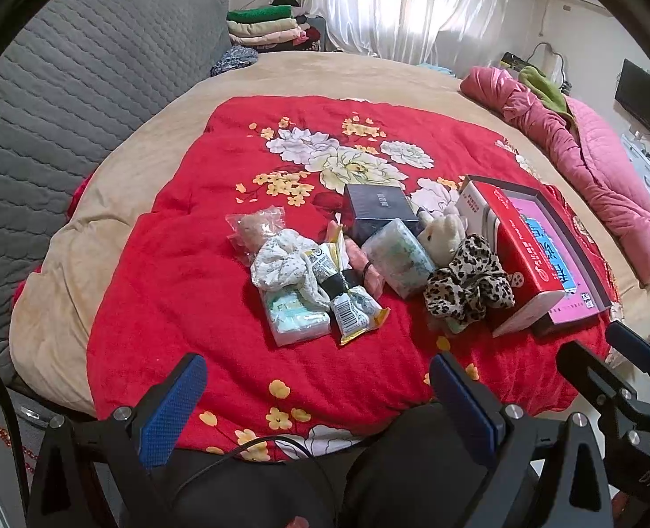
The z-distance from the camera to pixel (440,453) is 18 cm.
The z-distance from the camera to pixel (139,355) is 21 cm.
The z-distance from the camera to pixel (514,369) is 24 cm.
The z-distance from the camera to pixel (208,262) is 29 cm.
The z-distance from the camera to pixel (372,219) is 28 cm.
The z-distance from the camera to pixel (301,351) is 24 cm.
